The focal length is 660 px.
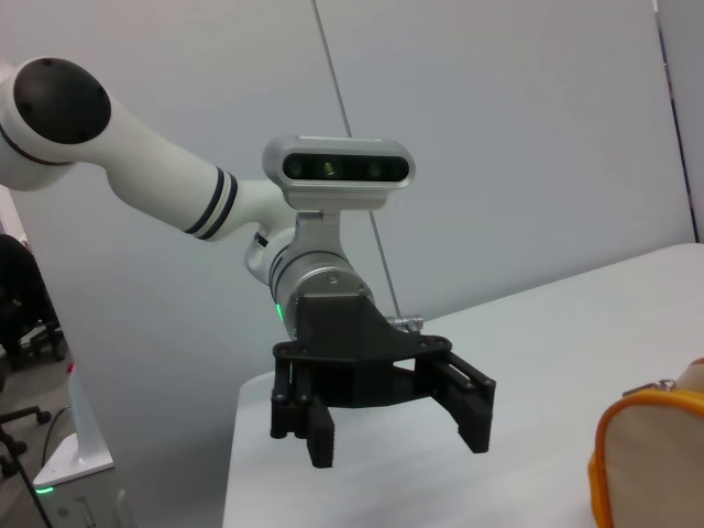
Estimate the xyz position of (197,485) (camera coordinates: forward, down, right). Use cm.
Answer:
(86.6, 28.4, -20.9)

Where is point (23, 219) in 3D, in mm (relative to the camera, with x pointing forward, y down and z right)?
(779, -53, -389)

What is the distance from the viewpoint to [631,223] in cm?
87.0

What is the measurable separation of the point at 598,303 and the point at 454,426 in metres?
0.28

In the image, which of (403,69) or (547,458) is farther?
(403,69)

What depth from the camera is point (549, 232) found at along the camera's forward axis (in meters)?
0.86

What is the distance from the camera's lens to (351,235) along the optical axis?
32.67 inches

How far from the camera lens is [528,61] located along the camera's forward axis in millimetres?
817

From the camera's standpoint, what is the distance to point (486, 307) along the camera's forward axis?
0.82 metres

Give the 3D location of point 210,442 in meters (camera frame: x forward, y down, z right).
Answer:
(0.856, 0.227, -0.190)

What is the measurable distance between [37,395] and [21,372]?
57.5 centimetres

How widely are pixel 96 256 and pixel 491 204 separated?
1.595 ft

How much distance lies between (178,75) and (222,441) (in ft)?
1.49

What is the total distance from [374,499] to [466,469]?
7.0 centimetres

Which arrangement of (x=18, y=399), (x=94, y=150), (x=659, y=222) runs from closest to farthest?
1. (x=94, y=150)
2. (x=659, y=222)
3. (x=18, y=399)

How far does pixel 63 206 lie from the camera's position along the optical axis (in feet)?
2.57

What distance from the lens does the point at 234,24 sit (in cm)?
76.9

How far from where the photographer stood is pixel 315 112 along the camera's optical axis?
2.617 ft

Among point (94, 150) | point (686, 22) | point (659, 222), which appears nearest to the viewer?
point (94, 150)

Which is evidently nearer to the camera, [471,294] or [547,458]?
[547,458]

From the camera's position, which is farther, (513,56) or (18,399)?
(18,399)

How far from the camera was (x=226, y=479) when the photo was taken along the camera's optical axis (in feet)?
2.84

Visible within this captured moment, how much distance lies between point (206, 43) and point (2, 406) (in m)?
2.73
